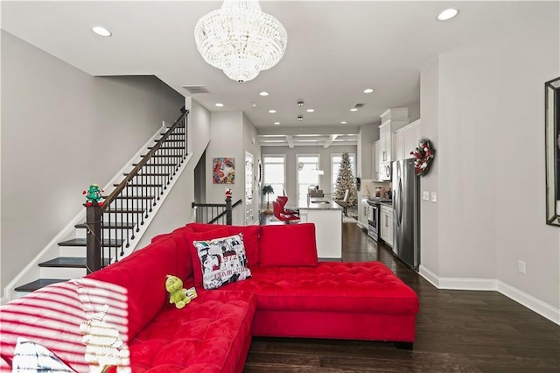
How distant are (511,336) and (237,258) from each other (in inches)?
100

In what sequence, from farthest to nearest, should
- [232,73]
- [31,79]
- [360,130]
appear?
[360,130] → [31,79] → [232,73]

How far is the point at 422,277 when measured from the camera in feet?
13.3

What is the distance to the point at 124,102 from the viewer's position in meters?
5.07

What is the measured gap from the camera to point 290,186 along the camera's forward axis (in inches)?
512

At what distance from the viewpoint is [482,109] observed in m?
3.58

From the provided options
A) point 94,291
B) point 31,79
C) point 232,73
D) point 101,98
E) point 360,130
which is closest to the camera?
point 94,291

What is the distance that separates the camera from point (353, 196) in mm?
11641

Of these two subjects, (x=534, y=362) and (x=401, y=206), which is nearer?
(x=534, y=362)

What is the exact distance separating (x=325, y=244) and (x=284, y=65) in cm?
298

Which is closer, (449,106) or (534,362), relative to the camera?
(534,362)

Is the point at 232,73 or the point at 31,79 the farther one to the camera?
the point at 31,79

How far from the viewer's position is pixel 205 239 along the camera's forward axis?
260cm

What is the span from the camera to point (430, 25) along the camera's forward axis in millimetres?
2963

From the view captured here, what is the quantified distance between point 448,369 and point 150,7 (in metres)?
3.94

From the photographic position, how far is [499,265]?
3.55 m

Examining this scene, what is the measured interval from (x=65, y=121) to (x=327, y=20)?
3.63 meters

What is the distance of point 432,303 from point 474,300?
1.75 feet

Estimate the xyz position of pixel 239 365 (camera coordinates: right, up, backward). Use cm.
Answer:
(-25, -110, -172)

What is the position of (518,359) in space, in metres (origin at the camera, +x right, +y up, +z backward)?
(1.85, -1.34, -2.17)

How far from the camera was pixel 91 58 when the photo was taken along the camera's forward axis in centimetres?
372

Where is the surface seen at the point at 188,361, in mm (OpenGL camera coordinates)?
(-465, -888, -1427)

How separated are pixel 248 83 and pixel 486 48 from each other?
133 inches
